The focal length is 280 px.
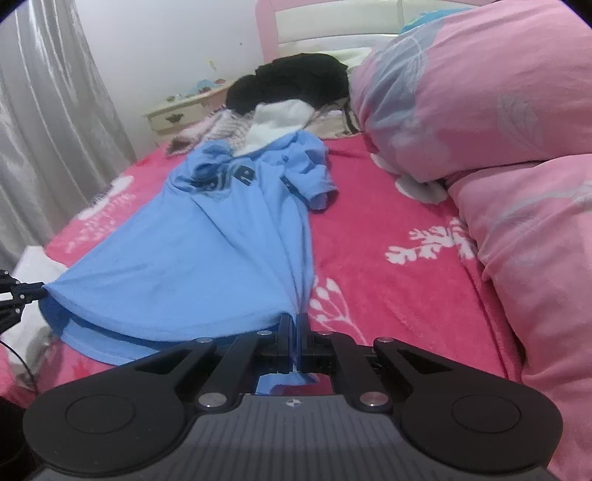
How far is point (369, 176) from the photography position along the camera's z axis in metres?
0.427

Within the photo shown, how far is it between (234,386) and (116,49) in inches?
76.43

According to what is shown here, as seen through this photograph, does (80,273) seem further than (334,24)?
No

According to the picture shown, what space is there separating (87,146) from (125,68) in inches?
22.06

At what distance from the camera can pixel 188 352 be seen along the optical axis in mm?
80

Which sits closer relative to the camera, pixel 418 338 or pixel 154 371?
pixel 154 371

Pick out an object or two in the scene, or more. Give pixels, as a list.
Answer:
- blue shirt (207, 236)

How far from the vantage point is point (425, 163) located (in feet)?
0.994

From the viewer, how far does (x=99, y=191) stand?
49.38 inches

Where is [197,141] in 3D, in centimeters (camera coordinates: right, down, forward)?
(-27.2, -31.2, 68.8)

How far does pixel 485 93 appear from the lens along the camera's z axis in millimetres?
163

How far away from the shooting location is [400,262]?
281 millimetres

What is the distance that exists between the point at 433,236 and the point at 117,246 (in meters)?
0.449

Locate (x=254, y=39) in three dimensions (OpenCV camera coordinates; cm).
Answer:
(-23.8, -122.4, 121.6)

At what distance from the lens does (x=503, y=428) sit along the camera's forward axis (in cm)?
3.8

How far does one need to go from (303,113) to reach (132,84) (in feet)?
4.767

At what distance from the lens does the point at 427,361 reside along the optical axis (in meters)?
0.073
